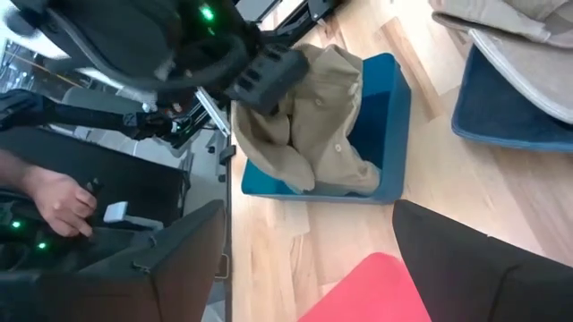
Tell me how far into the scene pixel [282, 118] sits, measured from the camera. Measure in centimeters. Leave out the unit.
33.1
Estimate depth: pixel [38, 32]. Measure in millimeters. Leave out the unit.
152
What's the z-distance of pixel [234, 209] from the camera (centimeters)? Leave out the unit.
60.3
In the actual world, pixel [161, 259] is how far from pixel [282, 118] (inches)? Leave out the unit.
11.0
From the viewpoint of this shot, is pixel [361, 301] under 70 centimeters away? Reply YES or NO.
YES
